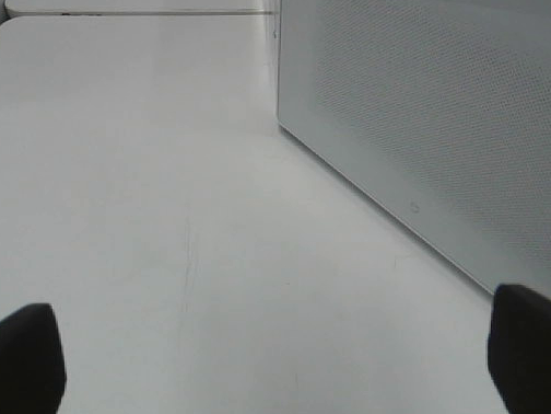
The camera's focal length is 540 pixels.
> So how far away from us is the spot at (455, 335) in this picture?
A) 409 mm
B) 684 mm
A
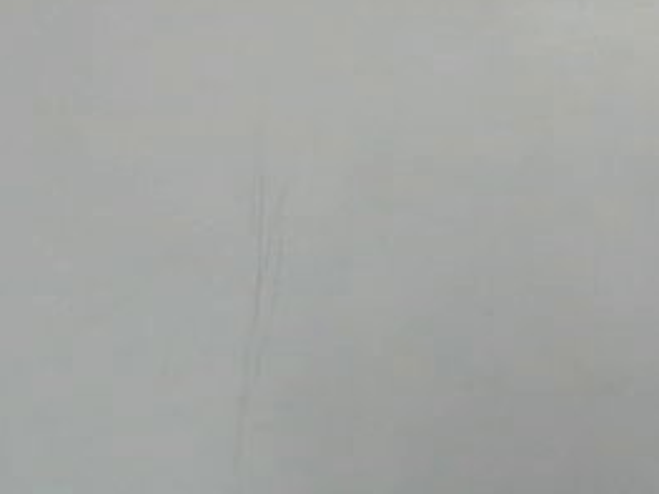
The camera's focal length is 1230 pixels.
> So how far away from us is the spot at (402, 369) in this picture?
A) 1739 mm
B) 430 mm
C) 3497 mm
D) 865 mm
B
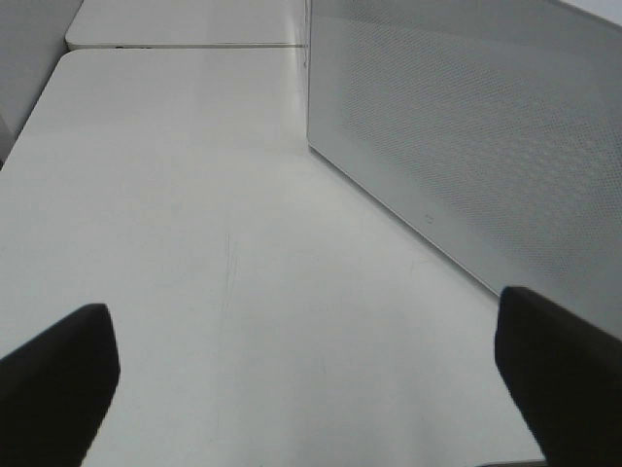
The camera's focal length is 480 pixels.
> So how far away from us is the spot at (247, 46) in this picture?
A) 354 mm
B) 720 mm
B
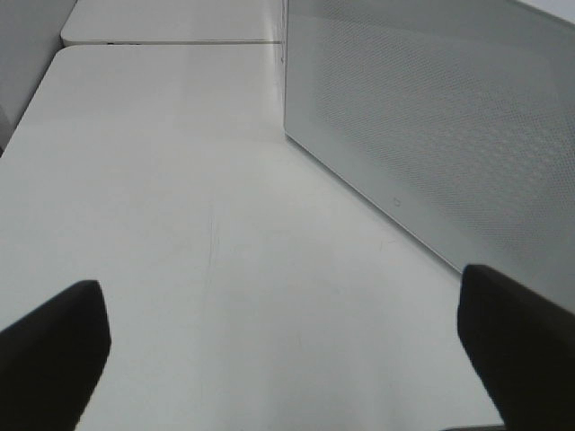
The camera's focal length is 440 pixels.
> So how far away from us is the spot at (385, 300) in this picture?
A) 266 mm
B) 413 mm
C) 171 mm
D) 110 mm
B
